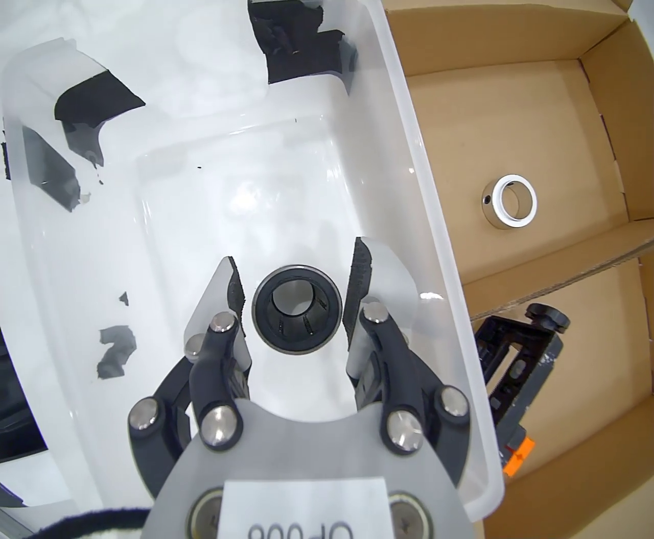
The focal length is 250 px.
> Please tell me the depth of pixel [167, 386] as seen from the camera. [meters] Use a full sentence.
The range from the camera to pixel [167, 386] is 0.076 m.
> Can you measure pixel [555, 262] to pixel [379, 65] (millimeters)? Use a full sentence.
As the crow flies, pixel [555, 262] to pixel [379, 65] is 221 mm.
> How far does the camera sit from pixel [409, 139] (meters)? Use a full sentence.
Along the camera's viewing axis, pixel [409, 139] is 0.124 m out.
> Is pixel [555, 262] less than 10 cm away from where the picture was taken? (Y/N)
N
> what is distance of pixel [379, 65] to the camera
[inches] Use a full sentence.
In this image, the depth of pixel [379, 65] is roughly 5.0 in.
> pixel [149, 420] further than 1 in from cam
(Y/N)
Y
